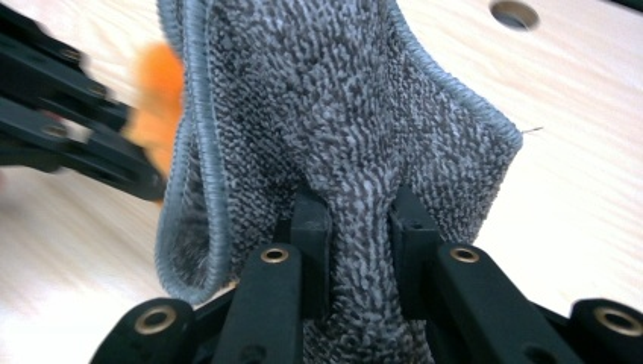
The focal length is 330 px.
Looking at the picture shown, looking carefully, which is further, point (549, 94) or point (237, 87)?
point (549, 94)

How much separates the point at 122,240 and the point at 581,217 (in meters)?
0.309

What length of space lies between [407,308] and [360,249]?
1.7 cm

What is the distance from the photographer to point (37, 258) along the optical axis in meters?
0.197

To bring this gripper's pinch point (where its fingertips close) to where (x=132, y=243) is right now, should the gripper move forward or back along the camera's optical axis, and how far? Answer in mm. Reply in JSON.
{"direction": "forward", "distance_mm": 91}

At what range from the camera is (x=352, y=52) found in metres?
0.084

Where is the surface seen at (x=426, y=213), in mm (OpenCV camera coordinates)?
(26, 8, 80)

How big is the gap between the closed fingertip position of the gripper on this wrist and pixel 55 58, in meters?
0.167

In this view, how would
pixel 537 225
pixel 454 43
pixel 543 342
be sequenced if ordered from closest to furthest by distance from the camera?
pixel 543 342
pixel 537 225
pixel 454 43

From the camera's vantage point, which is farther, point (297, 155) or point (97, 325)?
point (97, 325)

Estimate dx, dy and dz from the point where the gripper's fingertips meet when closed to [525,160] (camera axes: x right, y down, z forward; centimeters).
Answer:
(14.8, -2.3, 13.8)

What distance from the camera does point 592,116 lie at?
0.910ft

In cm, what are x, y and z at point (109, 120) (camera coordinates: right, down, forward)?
(-10.7, -3.1, 16.6)

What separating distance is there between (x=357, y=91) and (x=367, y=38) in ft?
0.047

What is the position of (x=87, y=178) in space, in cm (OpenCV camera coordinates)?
(-15.9, -0.2, 22.3)

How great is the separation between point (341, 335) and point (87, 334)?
173 mm

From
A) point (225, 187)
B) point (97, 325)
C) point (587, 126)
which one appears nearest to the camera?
point (225, 187)

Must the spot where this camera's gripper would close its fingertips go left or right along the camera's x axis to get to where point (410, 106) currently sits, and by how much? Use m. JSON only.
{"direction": "right", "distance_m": 0.019}

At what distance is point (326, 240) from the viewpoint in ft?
0.250

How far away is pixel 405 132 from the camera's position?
0.332 feet

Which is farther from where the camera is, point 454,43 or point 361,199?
point 454,43

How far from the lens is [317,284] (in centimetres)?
7.5

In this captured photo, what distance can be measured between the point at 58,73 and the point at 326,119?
150mm

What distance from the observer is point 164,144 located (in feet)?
0.775

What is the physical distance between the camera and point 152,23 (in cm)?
29.9

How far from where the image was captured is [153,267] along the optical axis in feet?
0.648

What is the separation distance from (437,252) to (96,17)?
364 millimetres
